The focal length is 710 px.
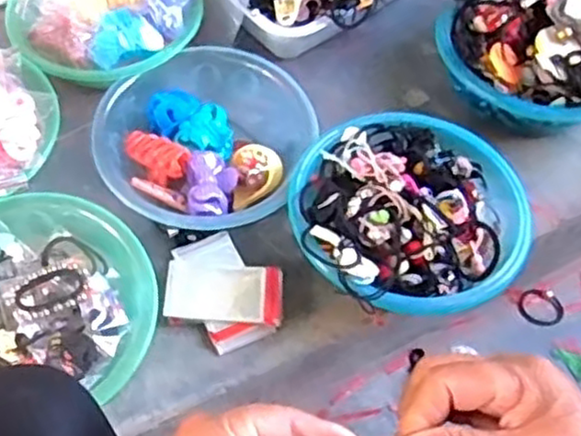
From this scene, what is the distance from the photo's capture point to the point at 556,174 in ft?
2.79

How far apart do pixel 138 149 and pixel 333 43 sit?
318 mm

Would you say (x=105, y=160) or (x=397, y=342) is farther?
(x=397, y=342)

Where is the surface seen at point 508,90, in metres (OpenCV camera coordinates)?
(0.230, -0.139, 0.816)

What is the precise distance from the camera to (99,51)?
790 millimetres

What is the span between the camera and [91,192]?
0.78m

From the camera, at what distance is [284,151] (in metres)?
0.81

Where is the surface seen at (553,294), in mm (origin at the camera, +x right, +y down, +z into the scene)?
(334, 99, 996)

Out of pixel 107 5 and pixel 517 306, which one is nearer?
pixel 107 5

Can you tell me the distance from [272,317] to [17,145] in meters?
0.32

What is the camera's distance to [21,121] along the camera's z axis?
0.71 meters

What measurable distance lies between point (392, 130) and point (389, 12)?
27.4 cm

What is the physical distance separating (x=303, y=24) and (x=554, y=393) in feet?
2.00

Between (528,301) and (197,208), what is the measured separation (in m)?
0.48

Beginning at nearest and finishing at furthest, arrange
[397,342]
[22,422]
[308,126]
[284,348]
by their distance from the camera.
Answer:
1. [22,422]
2. [284,348]
3. [308,126]
4. [397,342]

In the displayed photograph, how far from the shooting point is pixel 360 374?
2.933ft

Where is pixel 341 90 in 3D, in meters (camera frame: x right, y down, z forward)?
(0.060, -0.161, 0.914)

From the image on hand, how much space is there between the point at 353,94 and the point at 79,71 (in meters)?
0.34

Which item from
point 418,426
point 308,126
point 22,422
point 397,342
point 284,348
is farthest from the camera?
point 397,342

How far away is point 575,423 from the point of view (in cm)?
33.9

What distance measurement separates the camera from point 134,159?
30.66 inches

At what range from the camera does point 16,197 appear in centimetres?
68.8

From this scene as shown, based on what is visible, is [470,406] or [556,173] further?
[556,173]
